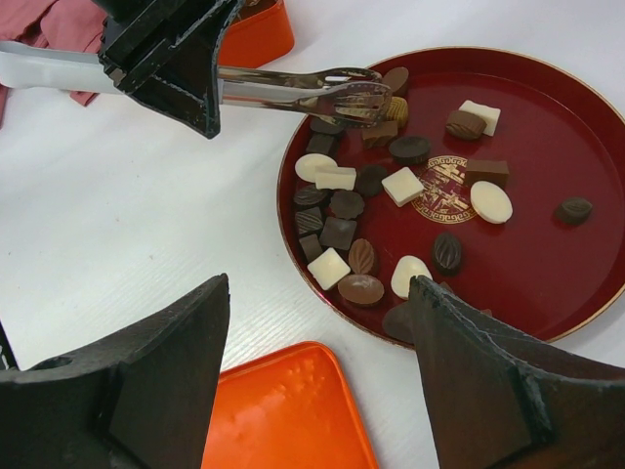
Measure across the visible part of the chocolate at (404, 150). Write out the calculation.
Real size ≈ 3.5 cm
Edge pixels: (390, 150), (430, 150)
Size in pixels = 430 − 390 = 40 px
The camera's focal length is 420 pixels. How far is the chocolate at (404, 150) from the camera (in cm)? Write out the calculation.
Depth = focal length × real size / size in pixels = 420 × 3.5 / 40 = 36.8 cm
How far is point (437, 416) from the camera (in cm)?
11.3
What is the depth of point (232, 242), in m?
0.40
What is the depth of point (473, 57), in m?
0.41
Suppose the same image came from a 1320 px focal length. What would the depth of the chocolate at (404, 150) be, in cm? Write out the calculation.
Depth = focal length × real size / size in pixels = 1320 × 3.5 / 40 = 115.5 cm
